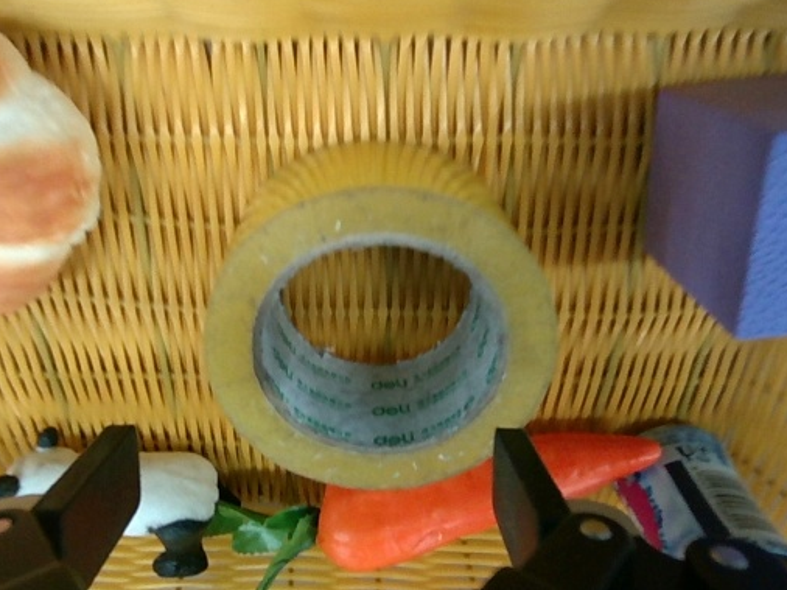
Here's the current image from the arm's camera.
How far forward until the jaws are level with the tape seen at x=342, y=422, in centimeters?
5.1 centimeters ahead.

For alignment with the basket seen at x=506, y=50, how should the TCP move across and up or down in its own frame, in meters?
The gripper should go 0.061 meters right and 0.120 meters up.

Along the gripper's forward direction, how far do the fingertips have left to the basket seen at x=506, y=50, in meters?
Estimated 0.045 meters.

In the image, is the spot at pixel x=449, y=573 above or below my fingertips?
In the image, the spot at pixel x=449, y=573 is below the fingertips.

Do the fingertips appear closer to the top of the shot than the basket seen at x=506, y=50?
No.

